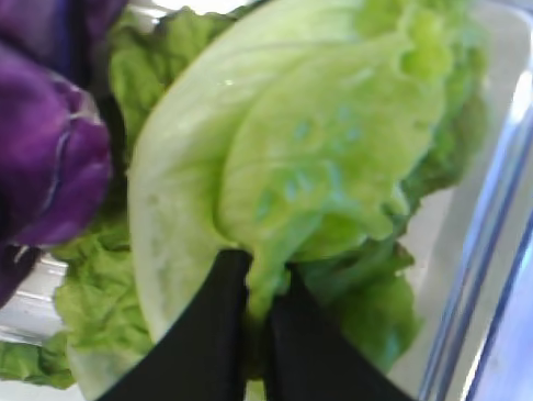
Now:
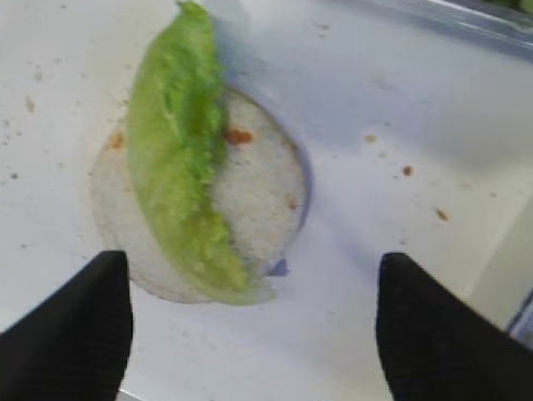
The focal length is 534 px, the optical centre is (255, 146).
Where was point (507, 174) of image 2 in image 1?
out of view
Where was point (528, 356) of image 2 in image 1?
on the gripper
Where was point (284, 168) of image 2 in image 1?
out of view
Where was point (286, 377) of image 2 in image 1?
out of view
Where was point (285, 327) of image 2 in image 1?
out of view
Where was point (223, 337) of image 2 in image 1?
out of view
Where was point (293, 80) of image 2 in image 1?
out of view
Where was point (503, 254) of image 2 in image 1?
out of view
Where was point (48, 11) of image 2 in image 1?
out of view
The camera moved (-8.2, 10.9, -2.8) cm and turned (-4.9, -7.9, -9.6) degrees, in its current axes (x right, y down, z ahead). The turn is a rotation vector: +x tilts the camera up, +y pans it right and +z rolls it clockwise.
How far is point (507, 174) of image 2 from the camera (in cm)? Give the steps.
In image 1: out of view, so can't triangulate
Estimated depth: about 20.8 cm
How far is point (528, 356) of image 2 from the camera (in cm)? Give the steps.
In image 1: it moves with the camera, so can't triangulate
Estimated depth: about 7.8 cm
